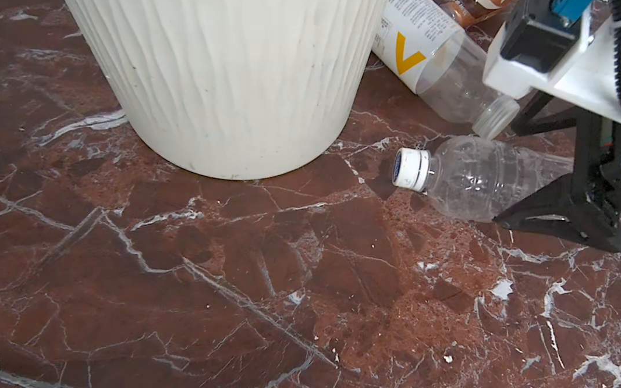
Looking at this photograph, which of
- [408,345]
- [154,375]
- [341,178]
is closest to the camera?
[154,375]

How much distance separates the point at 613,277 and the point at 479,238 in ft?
0.406

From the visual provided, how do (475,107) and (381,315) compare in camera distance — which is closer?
(381,315)

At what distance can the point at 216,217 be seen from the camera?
0.325 meters

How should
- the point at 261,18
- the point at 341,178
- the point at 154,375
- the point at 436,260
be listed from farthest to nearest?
the point at 341,178 > the point at 436,260 > the point at 154,375 > the point at 261,18

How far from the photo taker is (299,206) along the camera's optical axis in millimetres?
338

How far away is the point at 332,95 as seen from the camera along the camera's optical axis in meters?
0.298

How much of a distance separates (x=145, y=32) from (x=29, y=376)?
0.217 m

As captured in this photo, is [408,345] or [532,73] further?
[408,345]

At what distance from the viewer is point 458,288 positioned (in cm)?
31.3

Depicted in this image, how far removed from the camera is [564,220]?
27.2 cm

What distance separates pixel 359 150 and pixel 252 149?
113 millimetres

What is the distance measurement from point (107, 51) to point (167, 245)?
130 millimetres

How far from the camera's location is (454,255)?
1.078 feet

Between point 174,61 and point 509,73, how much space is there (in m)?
0.192

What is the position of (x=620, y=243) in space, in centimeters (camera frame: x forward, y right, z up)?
(24.9, 20.4, -3.1)

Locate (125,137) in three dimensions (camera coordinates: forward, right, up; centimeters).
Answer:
(35.6, -16.1, 4.4)

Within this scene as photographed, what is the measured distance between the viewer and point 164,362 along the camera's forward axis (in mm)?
264

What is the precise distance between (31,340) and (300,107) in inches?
9.34

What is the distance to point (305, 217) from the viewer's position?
333 mm

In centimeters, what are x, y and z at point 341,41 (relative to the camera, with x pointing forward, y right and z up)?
(25.7, 2.0, 8.8)

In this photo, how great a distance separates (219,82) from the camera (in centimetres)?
24.8

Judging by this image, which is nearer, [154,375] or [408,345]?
[154,375]
